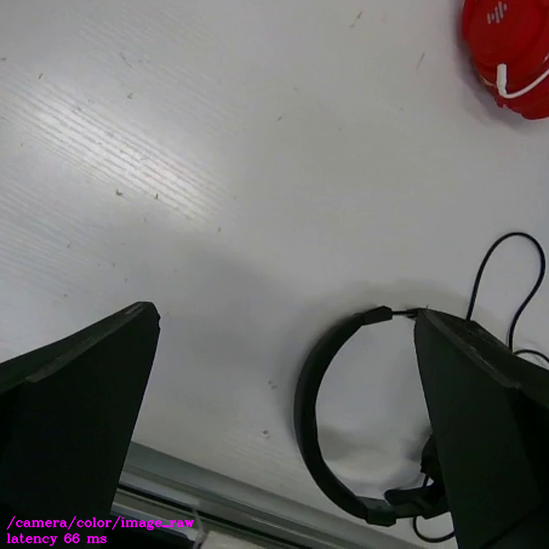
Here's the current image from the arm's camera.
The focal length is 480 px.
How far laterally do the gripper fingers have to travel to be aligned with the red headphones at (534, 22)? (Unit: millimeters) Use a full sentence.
The left/right gap between the gripper fingers and the red headphones at (534, 22) measures 171 millimeters right.

